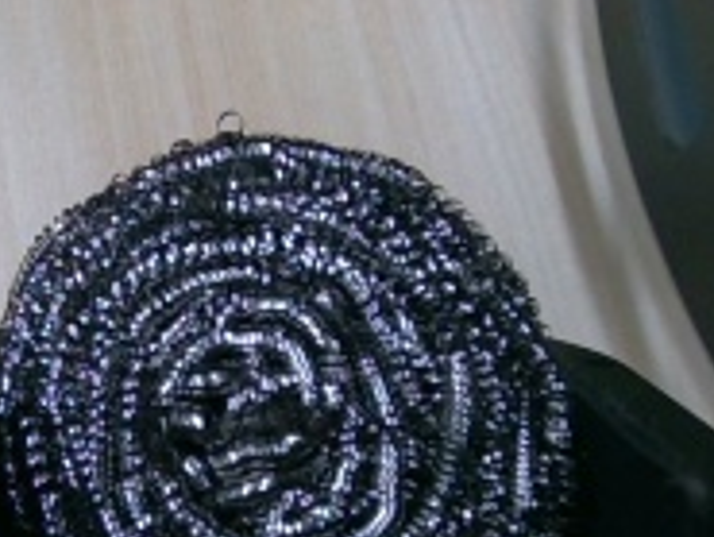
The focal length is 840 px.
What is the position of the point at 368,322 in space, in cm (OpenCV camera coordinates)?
(0.1, 0.4, 6.7)

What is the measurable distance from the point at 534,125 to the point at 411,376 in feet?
0.427

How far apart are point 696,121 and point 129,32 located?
0.113m

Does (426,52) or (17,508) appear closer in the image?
(17,508)

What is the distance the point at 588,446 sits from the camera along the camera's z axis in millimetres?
82

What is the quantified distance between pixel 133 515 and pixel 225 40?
0.138m

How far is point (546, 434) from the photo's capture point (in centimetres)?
7.1

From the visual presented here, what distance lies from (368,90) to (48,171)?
70mm

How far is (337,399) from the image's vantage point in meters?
0.065

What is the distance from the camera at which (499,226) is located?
0.181 m

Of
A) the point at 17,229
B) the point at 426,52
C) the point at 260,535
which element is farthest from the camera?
the point at 426,52

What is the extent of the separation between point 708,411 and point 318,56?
105 mm

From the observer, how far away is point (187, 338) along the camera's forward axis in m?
0.066

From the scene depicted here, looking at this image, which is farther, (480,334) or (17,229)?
(17,229)

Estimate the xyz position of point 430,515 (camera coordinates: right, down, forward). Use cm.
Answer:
(0.5, 1.9, 6.5)

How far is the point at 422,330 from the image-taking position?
68mm

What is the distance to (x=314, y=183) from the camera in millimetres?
70

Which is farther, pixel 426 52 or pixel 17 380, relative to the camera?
pixel 426 52

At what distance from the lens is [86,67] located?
0.581 feet

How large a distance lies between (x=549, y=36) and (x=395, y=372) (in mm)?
143

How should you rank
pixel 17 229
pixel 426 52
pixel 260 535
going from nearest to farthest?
1. pixel 260 535
2. pixel 17 229
3. pixel 426 52

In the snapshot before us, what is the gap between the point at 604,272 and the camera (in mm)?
181

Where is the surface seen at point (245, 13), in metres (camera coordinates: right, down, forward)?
(-0.025, -0.055, 0.185)
